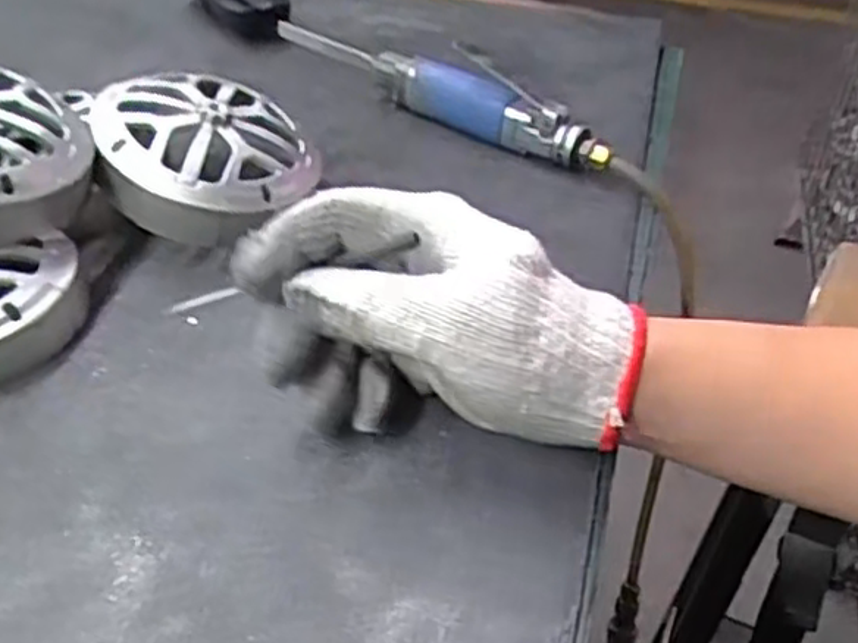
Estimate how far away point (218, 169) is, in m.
0.462
